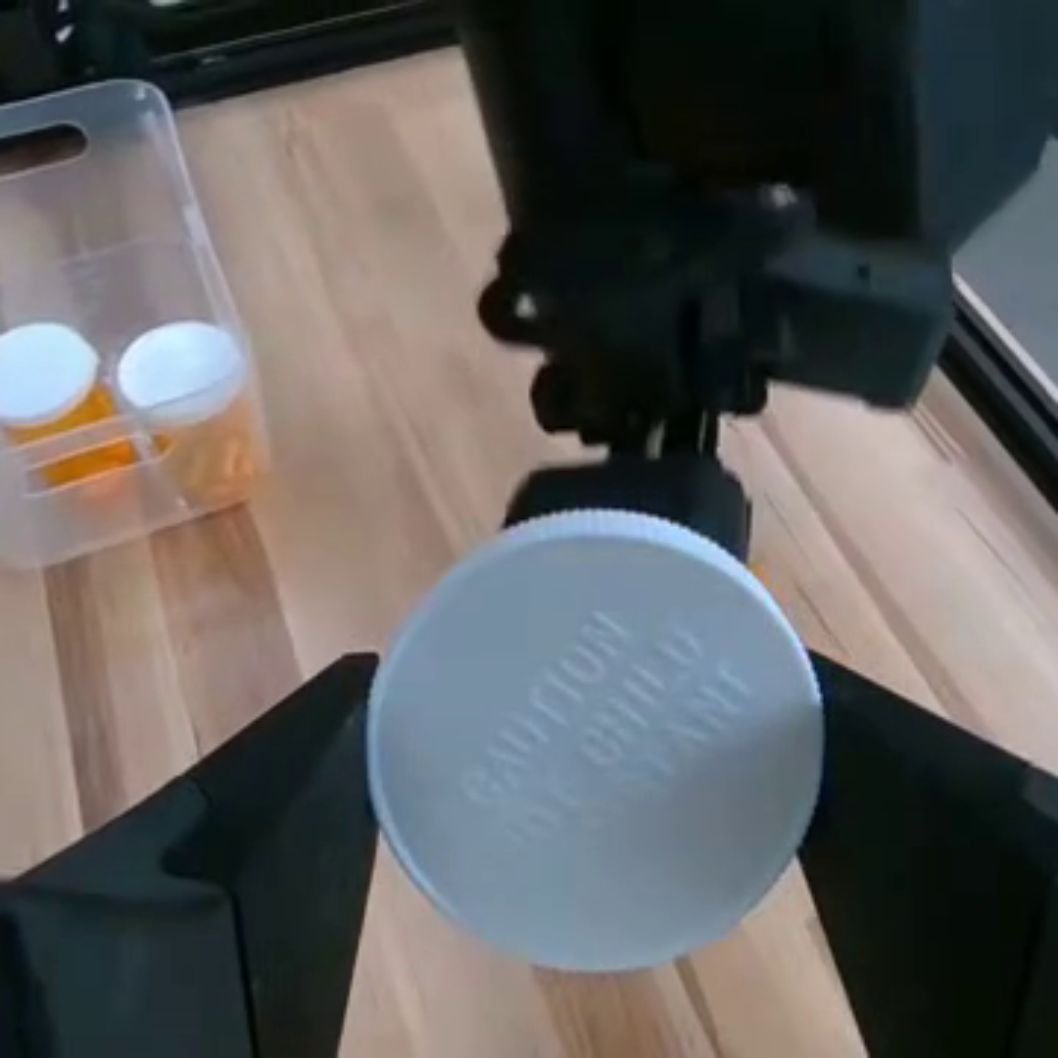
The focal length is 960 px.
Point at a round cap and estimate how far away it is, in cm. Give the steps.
Position in the image: (421, 771)
Edges: (432, 898), (762, 588)
Size in pixels = sqrt((762 - 432)^2 + (898 - 588)^2) = 453 px
Real size: about 4.4 cm
Distance from the camera = focal length * real size / size in pixels = 960 * 4.4 / 453 = 9.3 cm
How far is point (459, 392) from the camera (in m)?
0.440
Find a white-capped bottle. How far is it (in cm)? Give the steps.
Position in the image: (595, 736)
Edges: (435, 905), (759, 581)
Size in pixels = sqrt((759 - 435)^2 + (905 - 581)^2) = 458 px
Real size: about 4.5 cm
Distance from the camera = focal length * real size / size in pixels = 960 * 4.5 / 458 = 9.4 cm
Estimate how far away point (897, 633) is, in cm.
37.7
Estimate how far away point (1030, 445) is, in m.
0.415
